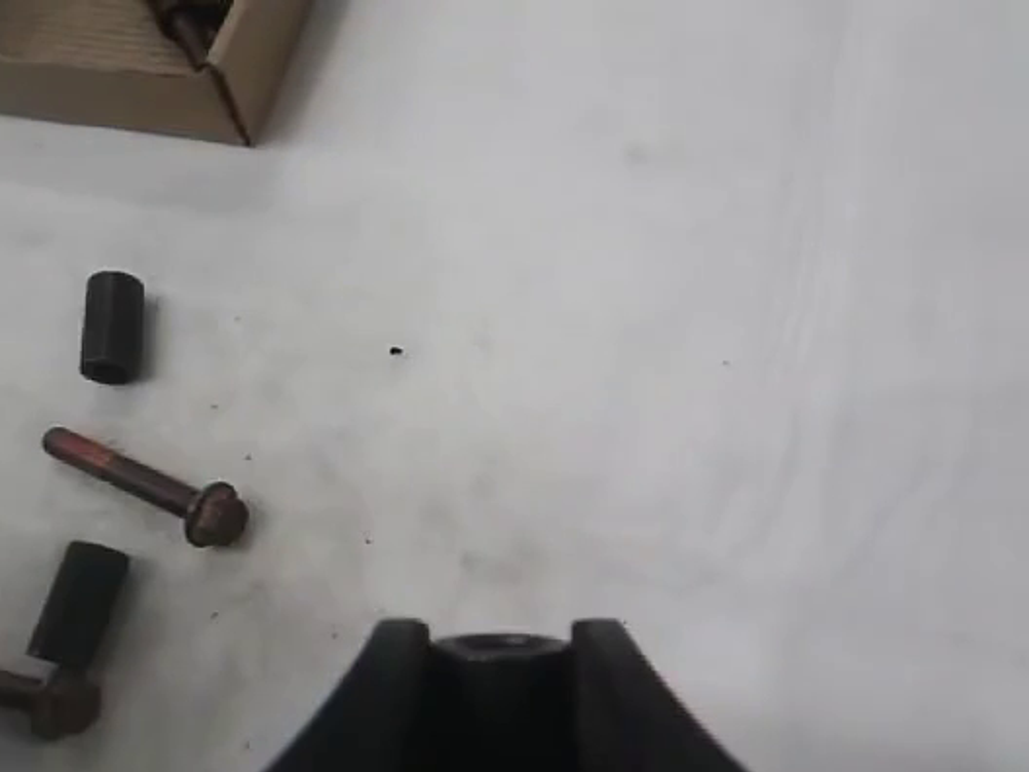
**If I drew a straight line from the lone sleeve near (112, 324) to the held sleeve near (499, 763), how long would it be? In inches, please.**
10 in.

